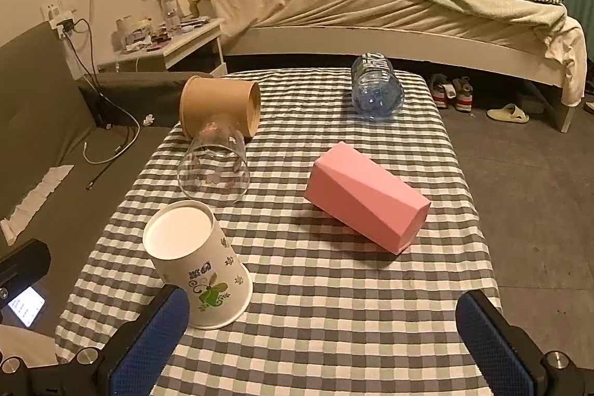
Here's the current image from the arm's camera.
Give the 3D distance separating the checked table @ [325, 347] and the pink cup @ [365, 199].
approx. 0.118 m
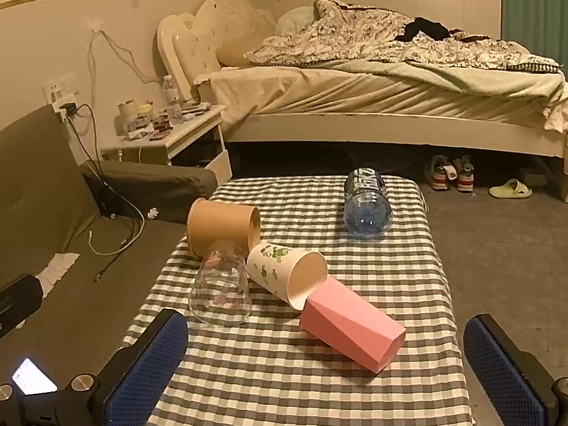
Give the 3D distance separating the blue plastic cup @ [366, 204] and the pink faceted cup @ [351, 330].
approx. 0.217 m
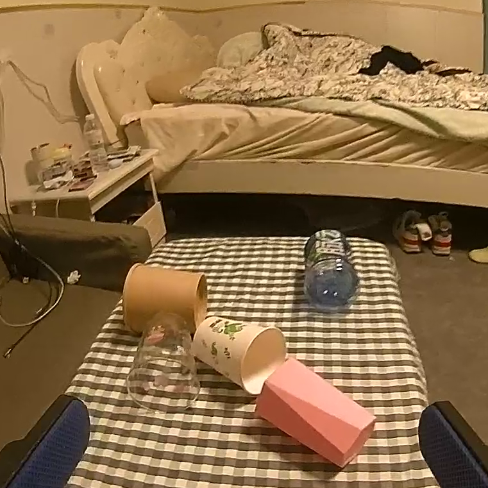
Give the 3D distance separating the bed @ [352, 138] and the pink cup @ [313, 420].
approx. 1.290 m
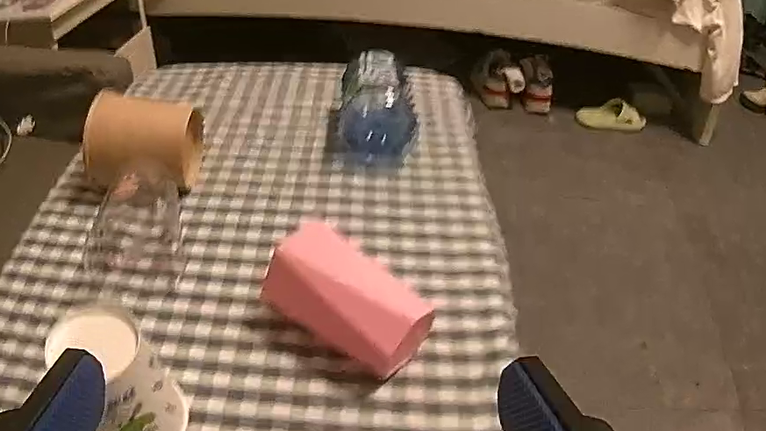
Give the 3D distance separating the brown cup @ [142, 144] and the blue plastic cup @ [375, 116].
approx. 0.202 m
